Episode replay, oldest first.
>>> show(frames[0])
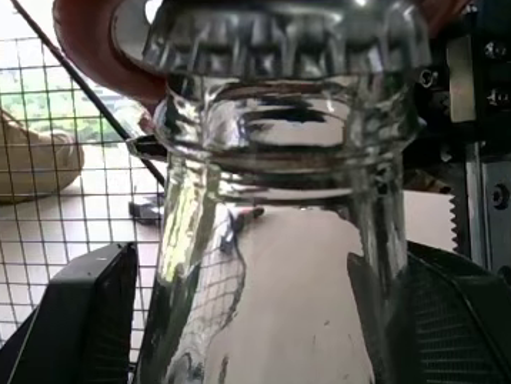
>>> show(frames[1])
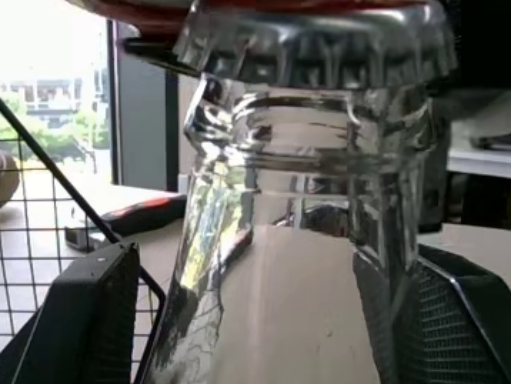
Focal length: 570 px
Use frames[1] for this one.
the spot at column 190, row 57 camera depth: 0.074 m
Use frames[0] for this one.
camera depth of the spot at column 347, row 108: 0.069 m
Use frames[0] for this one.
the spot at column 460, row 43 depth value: 0.141 m
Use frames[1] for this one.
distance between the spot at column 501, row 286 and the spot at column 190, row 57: 0.052 m
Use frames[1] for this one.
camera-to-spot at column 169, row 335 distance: 0.071 m
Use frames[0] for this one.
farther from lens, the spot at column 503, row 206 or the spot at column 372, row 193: The spot at column 503, row 206
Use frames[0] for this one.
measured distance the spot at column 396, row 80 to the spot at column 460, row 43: 0.080 m
